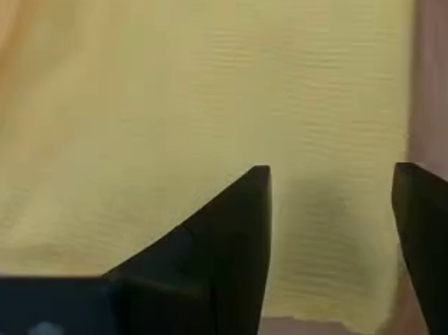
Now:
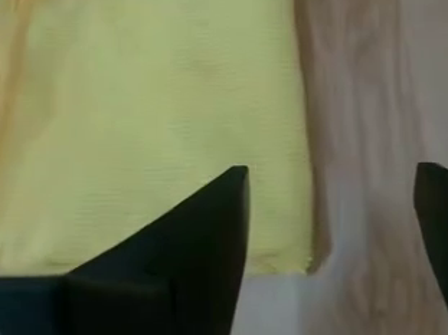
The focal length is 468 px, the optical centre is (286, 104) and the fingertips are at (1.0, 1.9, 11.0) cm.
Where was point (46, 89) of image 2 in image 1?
[66, 23]
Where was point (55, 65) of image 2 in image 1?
out of view
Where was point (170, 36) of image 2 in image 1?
out of view
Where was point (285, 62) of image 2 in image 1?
[393, 69]
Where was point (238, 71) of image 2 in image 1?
[329, 65]
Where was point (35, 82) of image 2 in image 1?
[54, 9]
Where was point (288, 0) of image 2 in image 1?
out of view
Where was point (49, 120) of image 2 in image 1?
[65, 63]
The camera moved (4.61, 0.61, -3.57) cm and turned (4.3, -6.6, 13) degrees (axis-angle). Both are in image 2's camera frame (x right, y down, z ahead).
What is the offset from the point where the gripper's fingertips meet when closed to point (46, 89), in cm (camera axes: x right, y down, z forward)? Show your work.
Match in image 1: (66, 23)
Lens distortion: small
With the camera's turn undone = (66, 23) rotated by (-4.3, 6.6, -13) degrees = (122, 104)
Parallax in x = 122 - 46 = 76 px
Pixels from centre = 122 - 286 = -164 px
Depth = (focal length * move right - pixels from centre * move ahead) / parallax = (468 * 4.61 - (-164) * (-3.57)) / 76 = (2157.48 - 585.48) / 76 = 1572 / 76 = 20.7 cm
Right of the camera = (x - centre x) * depth / focal length = (46 - 286) * 20.7 / 468 = -10.6 cm
Down from the camera = (y - centre y) * depth / focal length = (89 - 104) * 20.7 / 468 = -0.7 cm
From the fingertips = (right, down, depth) - fingertips = (-10.6, -0.7, 20.7) - (1.0, 1.9, 11.0) = (-11.6, -2.6, 9.7) cm
Between the fingers? no
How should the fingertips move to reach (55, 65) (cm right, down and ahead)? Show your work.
Match in image 1: out of view, so can't triangulate
Estimated depth: about 20.9 cm
Right of the camera = (x - centre x) * depth / focal length = (55 - 286) * 20.9 / 468 = -10.3 cm
Down from the camera = (y - centre y) * depth / focal length = (65 - 104) * 20.9 / 468 = -1.7 cm
From the fingertips = (right, down, depth) - fingertips = (-10.3, -1.7, 20.9) - (1.0, 1.9, 11.0) = (-11.3, -3.6, 9.9) cm
Between the fingers? no
